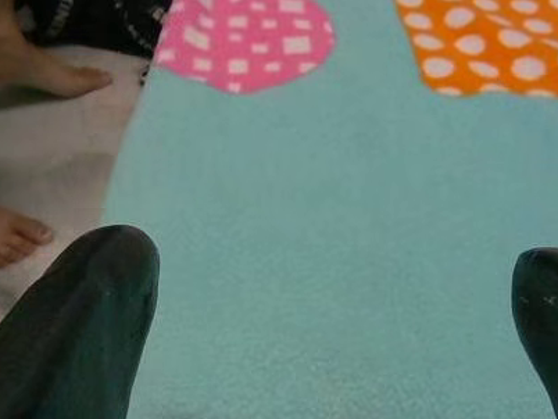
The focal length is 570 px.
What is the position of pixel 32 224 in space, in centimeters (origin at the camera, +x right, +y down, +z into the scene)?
(-35.1, 2.1, 80.6)

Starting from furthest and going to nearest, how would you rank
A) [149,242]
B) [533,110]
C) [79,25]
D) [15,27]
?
[79,25]
[15,27]
[533,110]
[149,242]

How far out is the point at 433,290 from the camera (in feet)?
0.77

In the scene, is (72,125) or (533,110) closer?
(533,110)

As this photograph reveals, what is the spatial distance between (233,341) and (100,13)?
3.112ft

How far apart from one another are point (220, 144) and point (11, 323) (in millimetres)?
234

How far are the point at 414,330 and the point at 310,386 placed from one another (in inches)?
1.91

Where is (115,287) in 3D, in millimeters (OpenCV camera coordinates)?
(-24, 11, 81)

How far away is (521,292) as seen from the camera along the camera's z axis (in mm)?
97

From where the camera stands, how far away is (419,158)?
11.41 inches

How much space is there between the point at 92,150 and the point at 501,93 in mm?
738

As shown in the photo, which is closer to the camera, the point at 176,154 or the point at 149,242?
the point at 149,242

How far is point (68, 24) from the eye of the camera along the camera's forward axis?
3.436ft

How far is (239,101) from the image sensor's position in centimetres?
32.2

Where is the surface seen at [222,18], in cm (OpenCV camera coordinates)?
(-3.8, -12.9, 38.2)

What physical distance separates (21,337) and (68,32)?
3.661ft

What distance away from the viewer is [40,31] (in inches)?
42.06

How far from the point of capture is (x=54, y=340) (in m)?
0.07

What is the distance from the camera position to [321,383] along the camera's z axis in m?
0.21

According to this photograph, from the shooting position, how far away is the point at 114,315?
80 millimetres

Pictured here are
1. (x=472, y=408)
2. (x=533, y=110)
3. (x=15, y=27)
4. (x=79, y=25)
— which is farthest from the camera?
(x=79, y=25)

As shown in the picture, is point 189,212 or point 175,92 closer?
point 189,212

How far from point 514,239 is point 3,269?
2.416 feet
